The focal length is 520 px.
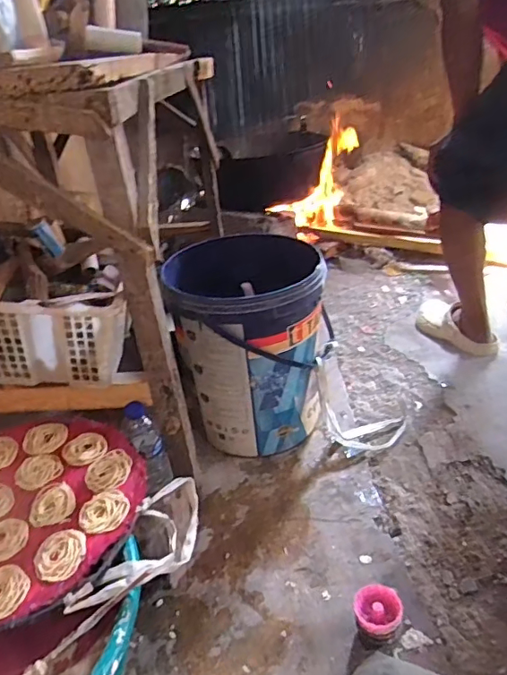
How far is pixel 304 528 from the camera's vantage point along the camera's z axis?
0.906 metres

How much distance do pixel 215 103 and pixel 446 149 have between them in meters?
1.453

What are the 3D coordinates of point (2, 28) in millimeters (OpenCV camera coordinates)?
(-357, -440, 733)

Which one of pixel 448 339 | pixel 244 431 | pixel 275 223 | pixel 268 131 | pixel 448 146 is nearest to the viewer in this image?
pixel 244 431

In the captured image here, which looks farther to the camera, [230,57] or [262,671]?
[230,57]

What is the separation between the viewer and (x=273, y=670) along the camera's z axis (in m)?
0.708

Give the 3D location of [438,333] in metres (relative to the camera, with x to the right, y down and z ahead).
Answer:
(0.505, -0.011, 1.407)

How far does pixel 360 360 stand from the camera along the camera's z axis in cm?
135.8

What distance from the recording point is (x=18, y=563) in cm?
68.0

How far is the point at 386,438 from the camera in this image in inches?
43.80

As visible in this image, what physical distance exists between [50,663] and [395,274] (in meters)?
1.566

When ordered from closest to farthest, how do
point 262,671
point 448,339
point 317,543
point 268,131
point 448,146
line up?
point 262,671 < point 317,543 < point 448,146 < point 448,339 < point 268,131

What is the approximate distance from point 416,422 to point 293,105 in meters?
1.762

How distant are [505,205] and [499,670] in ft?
2.935

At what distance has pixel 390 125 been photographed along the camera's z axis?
2.627m

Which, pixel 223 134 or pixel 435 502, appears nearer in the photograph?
pixel 435 502

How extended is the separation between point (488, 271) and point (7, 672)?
4.642 feet

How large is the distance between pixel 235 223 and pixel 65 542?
1.330 meters

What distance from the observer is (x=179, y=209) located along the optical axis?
2.247m

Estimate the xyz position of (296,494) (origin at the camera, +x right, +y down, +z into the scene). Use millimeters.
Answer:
(82, 297, 974)

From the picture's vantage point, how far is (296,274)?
1058 millimetres

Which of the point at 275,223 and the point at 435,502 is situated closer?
the point at 435,502

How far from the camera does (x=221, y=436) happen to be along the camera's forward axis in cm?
105.7
